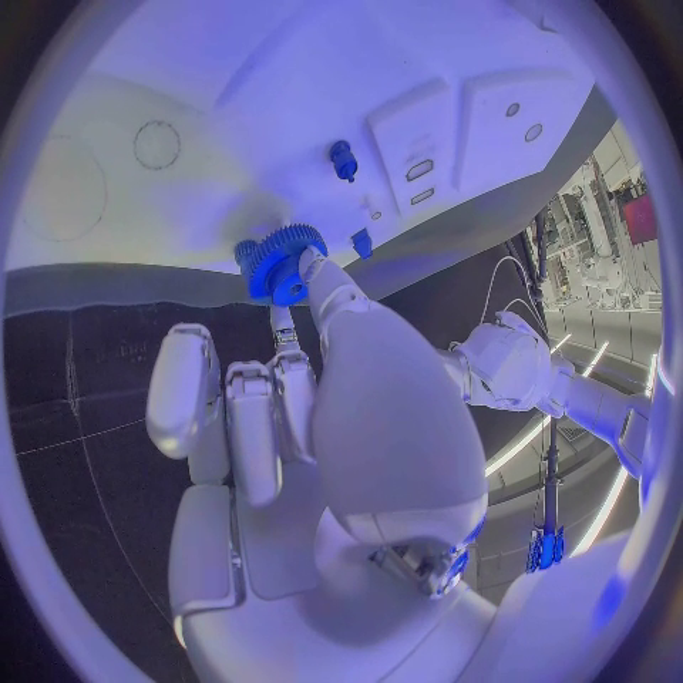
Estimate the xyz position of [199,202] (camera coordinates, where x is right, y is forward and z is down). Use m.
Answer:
(-0.083, 0.089, -0.068)

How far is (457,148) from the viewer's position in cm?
10.2

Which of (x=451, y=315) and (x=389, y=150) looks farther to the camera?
(x=451, y=315)

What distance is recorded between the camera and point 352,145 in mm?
96

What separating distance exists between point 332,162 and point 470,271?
651mm

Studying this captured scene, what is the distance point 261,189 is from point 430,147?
119 mm

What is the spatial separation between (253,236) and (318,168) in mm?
72

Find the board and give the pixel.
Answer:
(171, 86)

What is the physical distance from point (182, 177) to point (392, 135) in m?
0.120

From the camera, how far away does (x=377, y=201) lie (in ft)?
0.522

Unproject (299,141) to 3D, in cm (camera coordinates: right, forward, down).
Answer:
(-2.0, 8.3, -8.9)

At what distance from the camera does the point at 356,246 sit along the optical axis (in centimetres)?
20.5

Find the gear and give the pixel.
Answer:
(281, 265)

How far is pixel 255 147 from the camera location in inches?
3.00

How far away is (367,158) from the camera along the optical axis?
109 mm

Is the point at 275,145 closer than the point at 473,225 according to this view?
Yes

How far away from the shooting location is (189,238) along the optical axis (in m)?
0.109

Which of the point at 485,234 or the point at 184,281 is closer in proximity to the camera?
the point at 184,281

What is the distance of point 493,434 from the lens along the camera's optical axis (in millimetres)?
924
